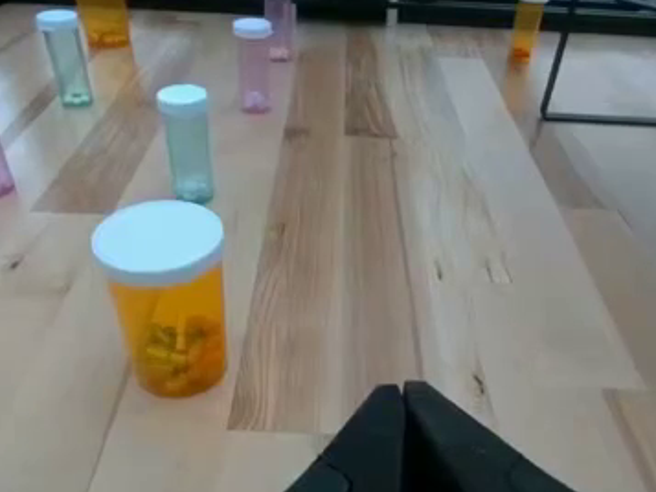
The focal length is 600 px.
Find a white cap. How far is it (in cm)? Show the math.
Pixel: (160, 239)
Edges: (92, 243), (223, 243)
Size in the image = 223 - 92 = 131 px
Real size ≈ 4.4 cm
Distance from the camera = focal length * real size / size in the image = 600 * 4.4 / 131 = 20.2 cm
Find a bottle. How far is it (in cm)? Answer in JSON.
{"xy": [180, 96], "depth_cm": 31.1}
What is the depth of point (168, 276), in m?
0.196
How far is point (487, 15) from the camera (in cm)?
65.0
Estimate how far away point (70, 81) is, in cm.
43.2
